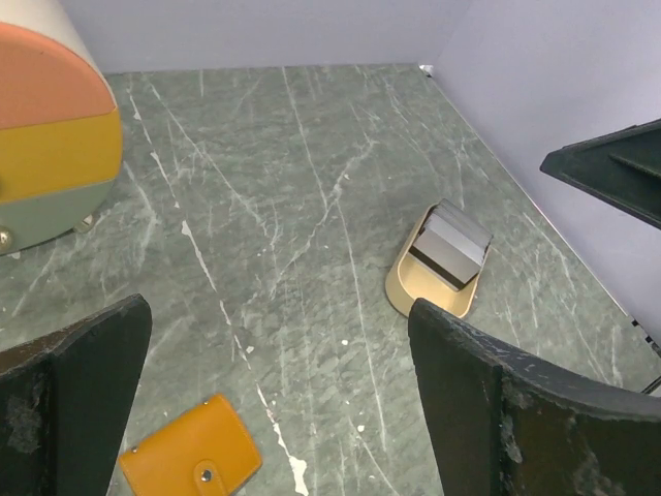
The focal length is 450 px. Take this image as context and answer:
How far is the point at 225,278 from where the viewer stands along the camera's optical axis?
1.655 feet

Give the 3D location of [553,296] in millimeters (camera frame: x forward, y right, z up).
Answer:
(699, 335, -73)

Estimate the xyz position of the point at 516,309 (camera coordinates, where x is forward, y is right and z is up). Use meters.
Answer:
(0.652, 0.263, -0.087)

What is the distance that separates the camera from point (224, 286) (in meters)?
0.50

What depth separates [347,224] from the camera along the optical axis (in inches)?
24.46

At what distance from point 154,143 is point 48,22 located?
0.900 feet

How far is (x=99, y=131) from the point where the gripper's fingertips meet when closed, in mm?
297

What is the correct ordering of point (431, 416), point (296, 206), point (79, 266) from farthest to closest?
point (296, 206)
point (79, 266)
point (431, 416)

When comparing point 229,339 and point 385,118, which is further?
point 385,118

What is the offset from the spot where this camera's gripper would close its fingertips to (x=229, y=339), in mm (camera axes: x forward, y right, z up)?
(318, -89, -79)

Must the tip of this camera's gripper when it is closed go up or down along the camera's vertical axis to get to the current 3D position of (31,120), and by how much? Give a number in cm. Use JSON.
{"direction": "up", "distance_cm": 11.3}

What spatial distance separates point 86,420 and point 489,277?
63.7 cm

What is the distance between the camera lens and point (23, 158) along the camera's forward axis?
1.088 feet

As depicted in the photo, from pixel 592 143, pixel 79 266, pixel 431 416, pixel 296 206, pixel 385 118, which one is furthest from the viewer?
pixel 385 118

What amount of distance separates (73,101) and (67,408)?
1.006 feet

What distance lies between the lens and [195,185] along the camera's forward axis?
562 mm

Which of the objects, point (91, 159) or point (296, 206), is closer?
point (91, 159)

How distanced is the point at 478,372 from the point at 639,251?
0.81 meters

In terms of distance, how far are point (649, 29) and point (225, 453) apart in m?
0.79

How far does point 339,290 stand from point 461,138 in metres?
0.45

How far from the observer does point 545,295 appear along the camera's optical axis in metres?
0.69

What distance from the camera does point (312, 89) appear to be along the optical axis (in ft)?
2.52

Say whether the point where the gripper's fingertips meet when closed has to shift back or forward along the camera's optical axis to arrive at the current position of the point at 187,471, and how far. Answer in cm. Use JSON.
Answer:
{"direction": "forward", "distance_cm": 22.1}

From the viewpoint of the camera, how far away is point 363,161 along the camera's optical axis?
709 millimetres

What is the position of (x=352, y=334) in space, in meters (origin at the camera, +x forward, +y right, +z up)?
(0.528, 0.025, -0.101)

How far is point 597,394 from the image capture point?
0.07m

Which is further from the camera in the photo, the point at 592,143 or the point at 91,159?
the point at 91,159
